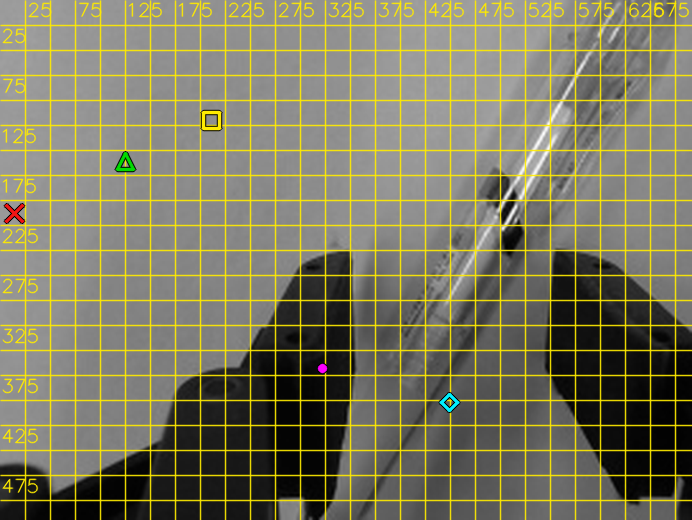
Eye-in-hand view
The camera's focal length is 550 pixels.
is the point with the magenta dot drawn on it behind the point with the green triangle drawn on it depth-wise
No.
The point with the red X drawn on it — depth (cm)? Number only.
13.6
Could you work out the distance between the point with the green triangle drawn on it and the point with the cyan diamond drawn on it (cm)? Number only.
8.8
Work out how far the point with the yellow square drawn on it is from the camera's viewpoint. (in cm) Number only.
12.0
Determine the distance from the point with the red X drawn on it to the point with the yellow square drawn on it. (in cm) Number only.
5.4
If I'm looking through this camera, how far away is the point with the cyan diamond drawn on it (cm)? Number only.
11.1
